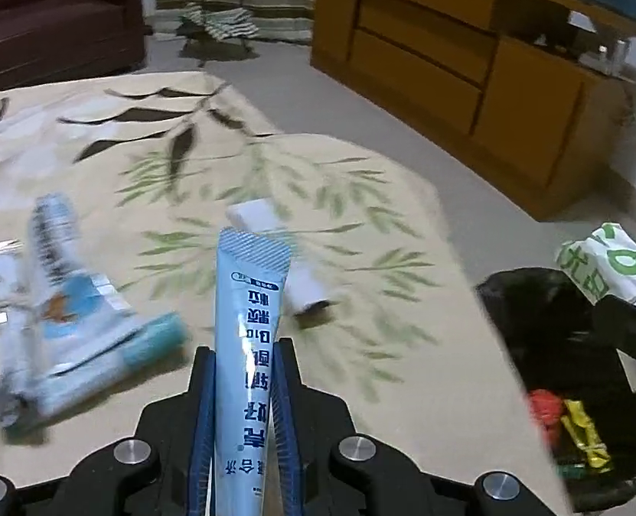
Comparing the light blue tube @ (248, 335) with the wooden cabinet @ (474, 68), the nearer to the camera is the light blue tube.
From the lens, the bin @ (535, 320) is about 44.5 cm away.
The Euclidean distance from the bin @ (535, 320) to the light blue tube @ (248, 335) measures 41.1 cm.
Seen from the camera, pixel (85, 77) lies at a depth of 175.7 cm.
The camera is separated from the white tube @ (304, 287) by 22.1 cm.
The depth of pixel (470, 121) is 151.6 cm.
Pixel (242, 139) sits 34.4 cm from the camera.
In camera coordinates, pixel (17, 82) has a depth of 150.3 cm.
